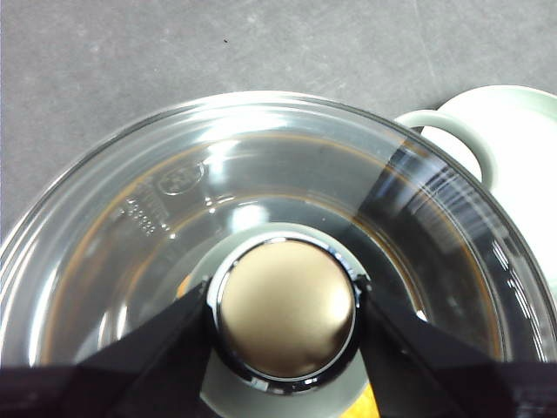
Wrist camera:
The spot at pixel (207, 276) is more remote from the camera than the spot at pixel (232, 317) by 2 cm.
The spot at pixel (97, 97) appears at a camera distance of 37 cm.
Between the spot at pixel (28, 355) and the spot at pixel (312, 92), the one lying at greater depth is the spot at pixel (312, 92).
